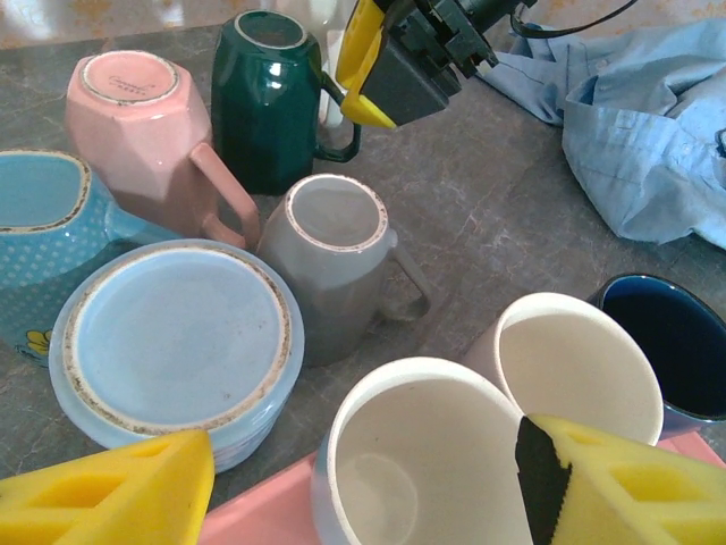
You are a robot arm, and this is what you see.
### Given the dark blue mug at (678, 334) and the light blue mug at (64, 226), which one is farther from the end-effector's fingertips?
dark blue mug

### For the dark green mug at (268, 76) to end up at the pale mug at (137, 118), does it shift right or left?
left

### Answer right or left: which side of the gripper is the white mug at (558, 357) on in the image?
right

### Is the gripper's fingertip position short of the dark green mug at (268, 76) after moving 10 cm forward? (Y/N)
Y

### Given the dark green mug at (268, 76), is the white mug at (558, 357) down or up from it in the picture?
down

